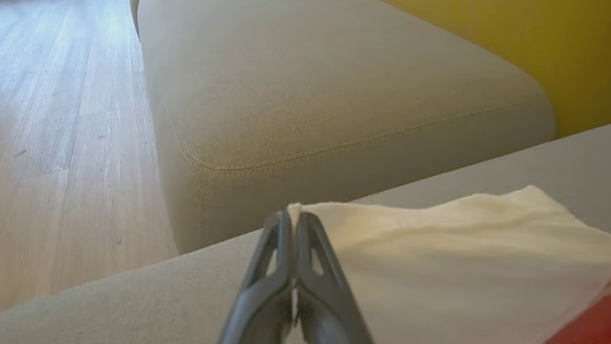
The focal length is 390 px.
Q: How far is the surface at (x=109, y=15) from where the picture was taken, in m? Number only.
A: 2.255
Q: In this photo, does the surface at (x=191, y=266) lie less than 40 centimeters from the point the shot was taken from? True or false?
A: True.
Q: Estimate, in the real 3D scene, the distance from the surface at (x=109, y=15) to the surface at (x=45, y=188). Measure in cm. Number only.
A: 166.8
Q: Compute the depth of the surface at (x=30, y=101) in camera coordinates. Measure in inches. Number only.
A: 53.8
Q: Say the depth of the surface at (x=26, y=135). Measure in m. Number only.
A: 1.180
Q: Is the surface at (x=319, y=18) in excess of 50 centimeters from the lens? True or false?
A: True.
